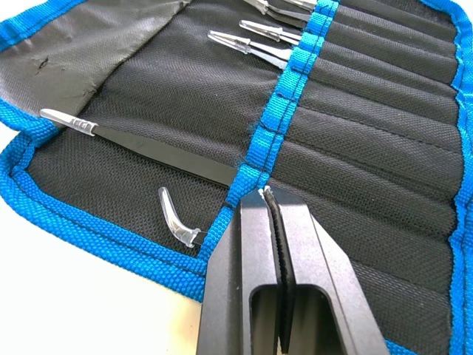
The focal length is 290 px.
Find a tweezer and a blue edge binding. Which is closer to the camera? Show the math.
Tweezer: pixel (166, 154), depth ≈ 11.9 cm
Blue edge binding: pixel (181, 273), depth ≈ 9.0 cm
Compare the depths: 9.0 < 11.9
Closer to the camera: blue edge binding
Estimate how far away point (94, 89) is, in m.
0.124
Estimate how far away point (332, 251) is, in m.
0.065
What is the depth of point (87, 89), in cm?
12.4
